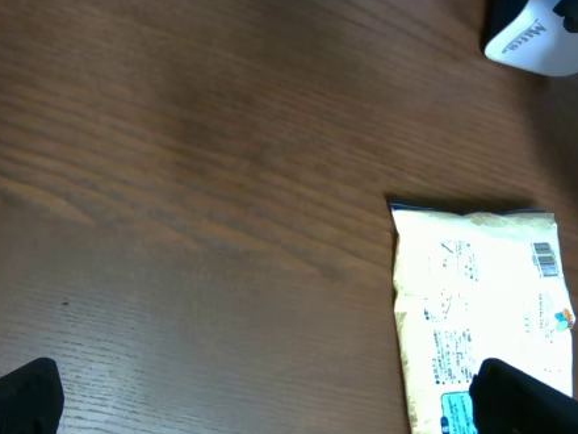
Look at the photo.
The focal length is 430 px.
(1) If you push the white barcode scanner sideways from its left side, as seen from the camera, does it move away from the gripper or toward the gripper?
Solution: away from the gripper
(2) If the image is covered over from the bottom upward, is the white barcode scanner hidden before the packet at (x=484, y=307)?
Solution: no
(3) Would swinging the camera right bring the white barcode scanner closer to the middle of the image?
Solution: yes
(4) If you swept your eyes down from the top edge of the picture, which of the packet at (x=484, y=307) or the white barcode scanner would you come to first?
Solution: the white barcode scanner
